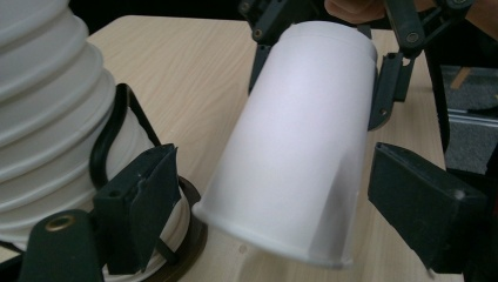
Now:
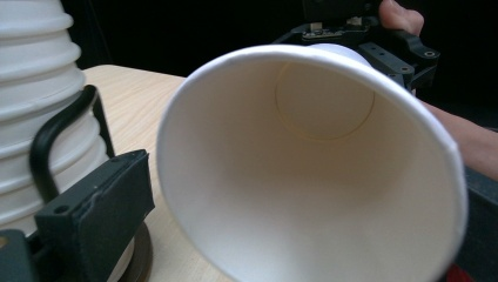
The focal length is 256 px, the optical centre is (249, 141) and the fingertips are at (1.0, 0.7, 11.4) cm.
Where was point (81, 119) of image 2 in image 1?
[122, 122]
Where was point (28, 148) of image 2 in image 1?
[88, 167]
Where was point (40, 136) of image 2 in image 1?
[94, 155]
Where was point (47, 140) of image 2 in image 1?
[101, 157]
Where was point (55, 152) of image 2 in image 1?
[109, 162]
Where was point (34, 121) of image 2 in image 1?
[86, 143]
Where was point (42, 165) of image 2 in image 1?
[101, 176]
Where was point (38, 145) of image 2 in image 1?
[94, 163]
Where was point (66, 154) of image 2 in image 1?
[118, 158]
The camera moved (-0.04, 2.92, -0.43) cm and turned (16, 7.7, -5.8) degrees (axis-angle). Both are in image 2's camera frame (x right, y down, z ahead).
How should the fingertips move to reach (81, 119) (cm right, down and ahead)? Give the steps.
Match in image 1: (122, 122)
Lens distortion: small
Corrected for the turn = (122, 122) rotated by (-16, -7.7, 5.8) degrees = (73, 180)
Parallax in y = 180 − 119 = 61 px
Pixels from centre = 180 − 141 = 39 px
Depth = (focal length × move down − pixels from centre × move ahead) ÷ parallax = (256 × 2.92 − 39 × (-0.43)) ÷ 61 = (747.52 − (-16.77)) ÷ 61 = 764.29 ÷ 61 = 12.5 cm
Right of the camera = (x − centre x) × depth ÷ focal length = (81 − 249) × 12.5 ÷ 256 = -8.2 cm
Down from the camera = (y − centre y) × depth ÷ focal length = (119 − 141) × 12.5 ÷ 256 = -1.1 cm
From the fingertips = (right, down, depth) − fingertips = (-8.2, -1.1, 12.5) − (1.0, 0.7, 11.4) = (-9.2, -1.8, 1.1) cm
If I closed now, would that point be between the fingertips? no
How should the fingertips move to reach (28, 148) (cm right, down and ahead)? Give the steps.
Match in image 1: (88, 167)
Lens distortion: small
Corrected for the turn = (88, 167) rotated by (-16, -7.7, 5.8) degrees = (16, 229)
Parallax in y = 229 − 148 = 81 px
Pixels from centre = 229 − 141 = 88 px
Depth = (focal length × move down − pixels from centre × move ahead) ÷ parallax = (256 × 2.92 − 88 × (-0.43)) ÷ 81 = (747.52 − (-37.84)) ÷ 81 = 785.36 ÷ 81 = 9.7 cm
Right of the camera = (x − centre x) × depth ÷ focal length = (28 − 249) × 9.7 ÷ 256 = -8.4 cm
Down from the camera = (y − centre y) × depth ÷ focal length = (148 − 141) × 9.7 ÷ 256 = 0.3 cm
From the fingertips = (right, down, depth) − fingertips = (-8.4, 0.3, 9.7) − (1.0, 0.7, 11.4) = (-9.4, -0.4, -1.7) cm
If I closed now, would that point be between the fingertips? no
